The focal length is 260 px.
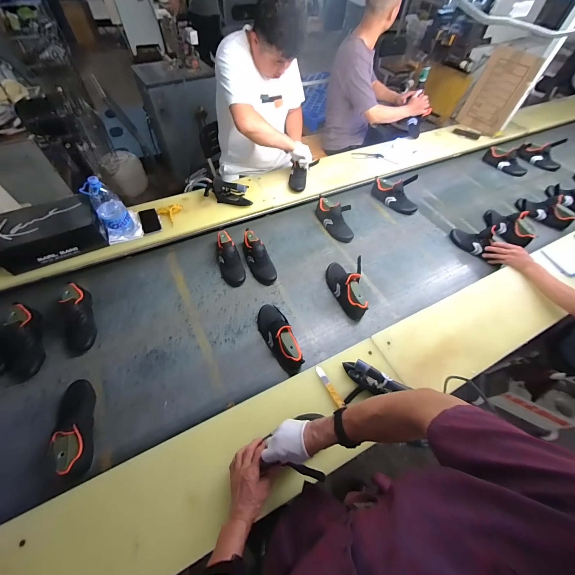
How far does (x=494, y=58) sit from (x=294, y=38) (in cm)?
158.1

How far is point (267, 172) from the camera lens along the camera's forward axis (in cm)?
144.6

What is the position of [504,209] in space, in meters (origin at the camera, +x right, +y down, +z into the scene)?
(1.178, -0.423, 1.410)

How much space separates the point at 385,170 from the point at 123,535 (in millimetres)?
1820

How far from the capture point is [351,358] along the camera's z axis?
0.863 metres

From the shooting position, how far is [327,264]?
45.51 inches

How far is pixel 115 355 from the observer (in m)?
0.870

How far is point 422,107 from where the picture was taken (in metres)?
1.534

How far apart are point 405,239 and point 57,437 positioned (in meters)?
1.424

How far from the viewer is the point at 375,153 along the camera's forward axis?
157.9cm

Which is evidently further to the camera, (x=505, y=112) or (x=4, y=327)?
(x=505, y=112)

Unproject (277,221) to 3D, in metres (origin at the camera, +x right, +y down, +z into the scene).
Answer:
(-0.050, -0.321, 1.260)

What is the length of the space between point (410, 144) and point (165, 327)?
69.38 inches

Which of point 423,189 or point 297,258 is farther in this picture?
point 423,189

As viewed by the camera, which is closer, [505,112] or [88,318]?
[88,318]

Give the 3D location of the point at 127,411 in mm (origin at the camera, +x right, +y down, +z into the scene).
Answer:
(-488, 377, 791)

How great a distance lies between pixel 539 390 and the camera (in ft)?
4.143

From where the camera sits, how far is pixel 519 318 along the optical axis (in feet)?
3.582

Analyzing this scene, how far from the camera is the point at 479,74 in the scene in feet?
5.836

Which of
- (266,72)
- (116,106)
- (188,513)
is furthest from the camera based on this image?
(116,106)

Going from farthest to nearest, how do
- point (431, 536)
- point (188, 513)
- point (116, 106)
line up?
point (116, 106) → point (188, 513) → point (431, 536)

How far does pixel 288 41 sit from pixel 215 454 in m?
1.426

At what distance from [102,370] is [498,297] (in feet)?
5.131
